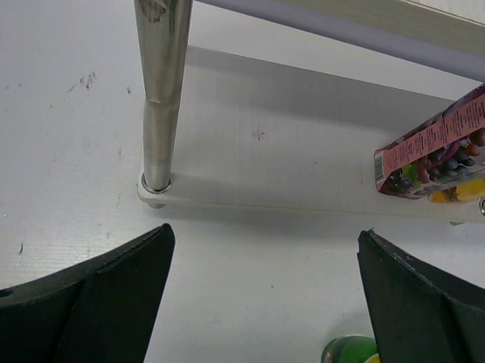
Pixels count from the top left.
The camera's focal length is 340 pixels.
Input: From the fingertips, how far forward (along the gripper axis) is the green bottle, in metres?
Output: 0.012 m
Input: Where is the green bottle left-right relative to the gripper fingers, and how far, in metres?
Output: 0.082 m right
